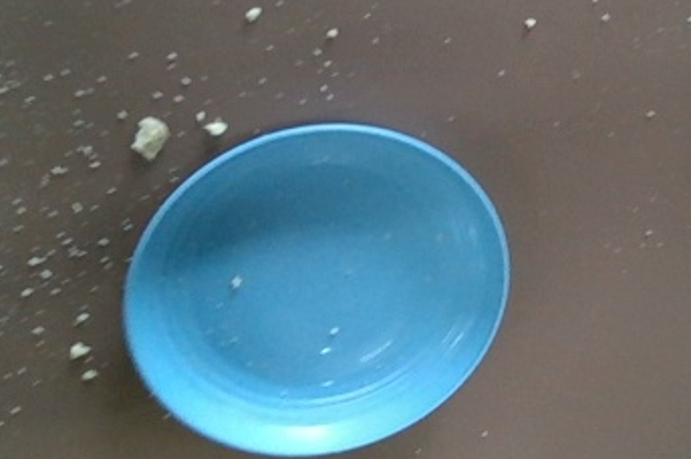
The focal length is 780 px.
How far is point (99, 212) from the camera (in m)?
0.37
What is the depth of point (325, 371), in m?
0.44
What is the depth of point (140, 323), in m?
0.38
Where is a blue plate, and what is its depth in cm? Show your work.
Position in the image: (321, 278)
Edge pixels: (125, 290), (506, 290)
Apparent span = 506 − 125 = 381 px
Physical span ≈ 19.6 cm
Depth = focal length × physical span ÷ apparent span = 780 × 19.6 ÷ 381 = 40.1 cm
